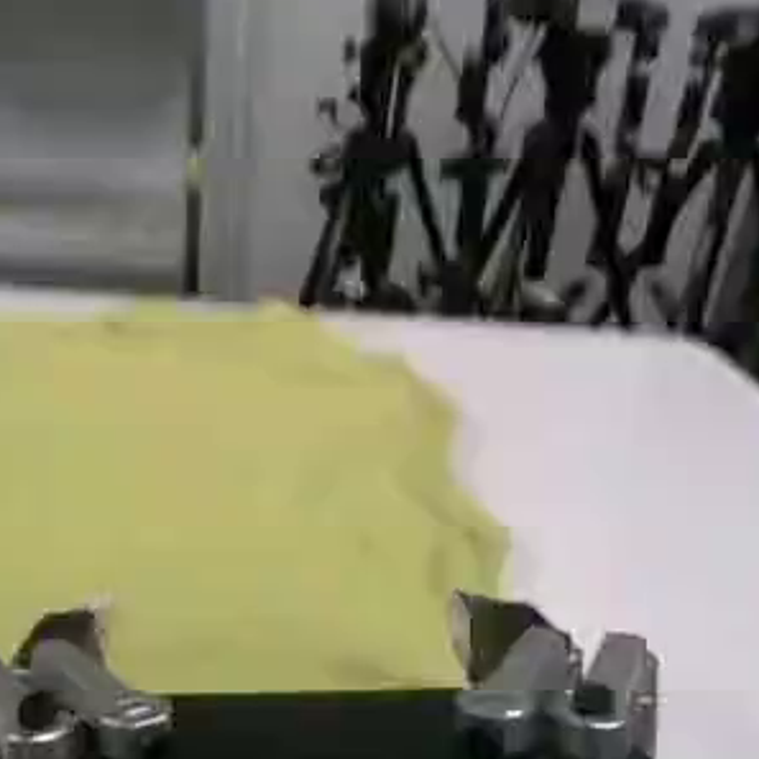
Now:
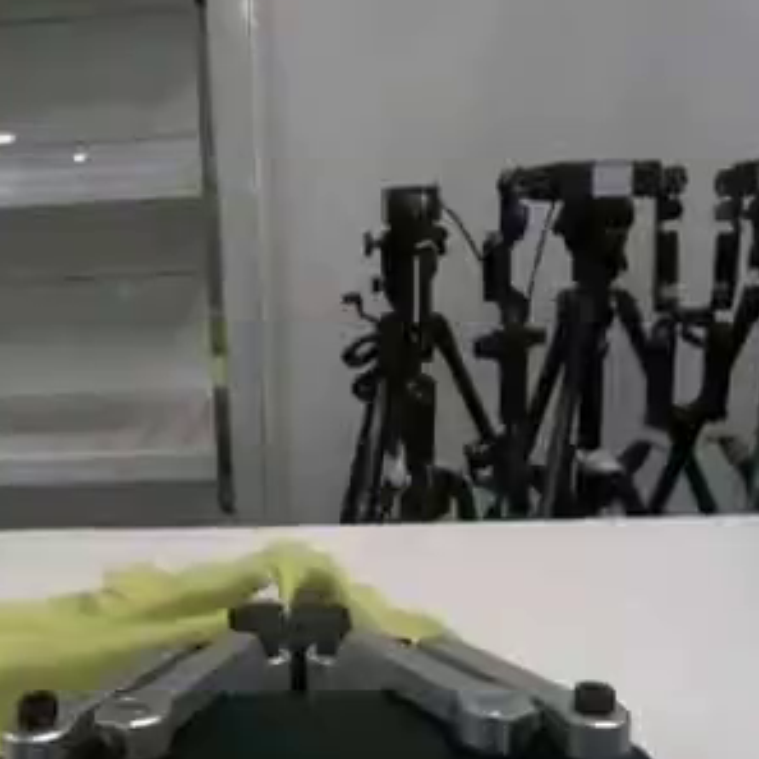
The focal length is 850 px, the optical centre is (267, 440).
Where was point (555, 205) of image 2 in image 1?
[539, 29]
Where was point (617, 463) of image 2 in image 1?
[556, 297]
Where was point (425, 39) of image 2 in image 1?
out of view
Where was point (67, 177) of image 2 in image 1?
out of view
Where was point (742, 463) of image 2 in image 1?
[669, 309]
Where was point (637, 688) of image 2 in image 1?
[548, 449]
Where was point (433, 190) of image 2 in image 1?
out of view
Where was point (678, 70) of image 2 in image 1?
out of view
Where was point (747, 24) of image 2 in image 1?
out of view
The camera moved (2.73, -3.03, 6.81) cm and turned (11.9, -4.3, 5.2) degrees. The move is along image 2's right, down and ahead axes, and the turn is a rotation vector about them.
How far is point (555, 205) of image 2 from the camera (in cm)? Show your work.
Same point in image 1: (539, 29)
Lens distortion: small
Without the rotation = (539, 29) rotated by (-11.9, 4.3, -5.2) degrees = (558, 198)
Shift in y = 198 - 205 = -7 px, too small to triangulate
Depth by eye ≈ 122.6 cm
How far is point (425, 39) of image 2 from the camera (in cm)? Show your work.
Same point in image 1: out of view, so can't triangulate
Depth by eye ≈ 152.8 cm
